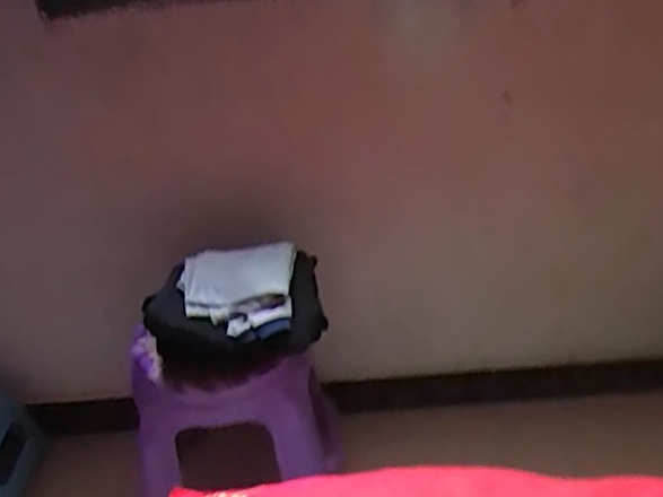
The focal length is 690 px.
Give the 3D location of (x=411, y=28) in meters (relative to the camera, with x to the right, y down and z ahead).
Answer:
(0.127, -0.349, 1.094)

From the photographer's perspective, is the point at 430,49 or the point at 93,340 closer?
the point at 430,49

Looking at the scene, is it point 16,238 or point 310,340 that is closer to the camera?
point 16,238

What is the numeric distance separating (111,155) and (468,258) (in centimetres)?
94.0

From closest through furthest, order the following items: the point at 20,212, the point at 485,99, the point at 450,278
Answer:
the point at 20,212, the point at 485,99, the point at 450,278

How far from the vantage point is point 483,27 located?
43.49 inches

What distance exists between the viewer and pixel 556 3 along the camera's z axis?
3.632ft

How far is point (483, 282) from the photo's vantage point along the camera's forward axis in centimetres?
150.5

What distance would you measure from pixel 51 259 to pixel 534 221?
922 millimetres

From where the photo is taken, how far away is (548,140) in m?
1.296

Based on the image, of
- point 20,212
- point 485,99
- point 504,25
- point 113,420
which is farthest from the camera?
point 113,420

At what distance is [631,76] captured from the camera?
48.44 inches

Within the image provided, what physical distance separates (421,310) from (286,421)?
0.571 meters

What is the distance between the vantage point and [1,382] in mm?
1300

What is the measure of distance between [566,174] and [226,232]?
667 mm

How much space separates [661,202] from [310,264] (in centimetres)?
75.3

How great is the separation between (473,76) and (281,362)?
592 millimetres

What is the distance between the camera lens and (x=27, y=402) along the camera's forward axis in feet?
4.527

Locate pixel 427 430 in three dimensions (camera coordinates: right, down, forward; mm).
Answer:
(205, 390, 1473)

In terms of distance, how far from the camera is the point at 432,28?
110.0cm

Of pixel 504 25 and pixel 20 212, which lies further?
pixel 504 25

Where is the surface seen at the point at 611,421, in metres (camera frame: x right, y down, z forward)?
(0.597, 0.369, 1.468)

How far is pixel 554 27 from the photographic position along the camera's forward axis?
1.139 metres
